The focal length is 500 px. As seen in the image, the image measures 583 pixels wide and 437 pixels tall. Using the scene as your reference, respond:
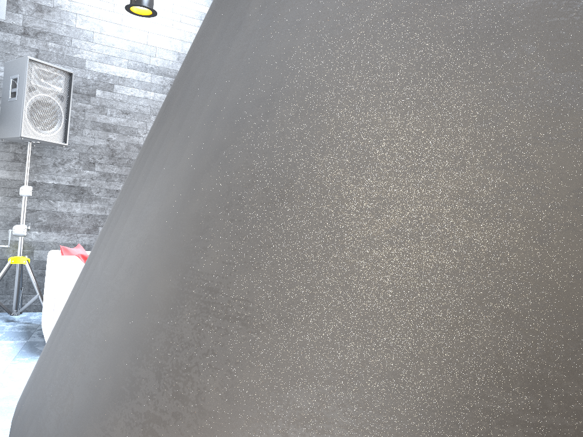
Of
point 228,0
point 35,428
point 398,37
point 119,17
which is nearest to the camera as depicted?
point 398,37

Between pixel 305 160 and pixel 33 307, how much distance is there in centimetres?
542

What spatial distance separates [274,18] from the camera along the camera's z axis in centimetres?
28

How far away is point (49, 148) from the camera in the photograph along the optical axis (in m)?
4.95

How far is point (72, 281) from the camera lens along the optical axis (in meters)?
3.55

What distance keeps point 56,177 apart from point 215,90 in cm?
522

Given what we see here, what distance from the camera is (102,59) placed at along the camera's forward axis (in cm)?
516

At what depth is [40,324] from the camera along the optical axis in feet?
14.7

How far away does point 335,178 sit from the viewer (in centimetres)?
20

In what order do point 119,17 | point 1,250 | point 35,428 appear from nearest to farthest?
point 35,428 → point 1,250 → point 119,17

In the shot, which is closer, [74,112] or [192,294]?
[192,294]

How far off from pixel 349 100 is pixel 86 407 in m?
0.19

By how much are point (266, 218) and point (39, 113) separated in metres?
4.75

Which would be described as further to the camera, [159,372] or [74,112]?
[74,112]

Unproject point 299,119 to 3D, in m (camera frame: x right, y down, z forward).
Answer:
(0.00, -0.04, 0.23)

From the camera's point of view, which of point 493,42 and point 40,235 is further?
point 40,235

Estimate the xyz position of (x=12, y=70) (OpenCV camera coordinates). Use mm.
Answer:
(-2404, -1265, 4355)

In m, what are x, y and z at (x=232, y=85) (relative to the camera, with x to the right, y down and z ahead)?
(-0.03, -0.07, 0.28)

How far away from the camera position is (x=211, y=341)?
0.67ft

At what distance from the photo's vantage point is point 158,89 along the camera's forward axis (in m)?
5.44

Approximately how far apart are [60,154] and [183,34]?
186 centimetres

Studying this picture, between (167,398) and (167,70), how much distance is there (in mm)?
5682

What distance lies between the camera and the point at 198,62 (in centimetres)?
35
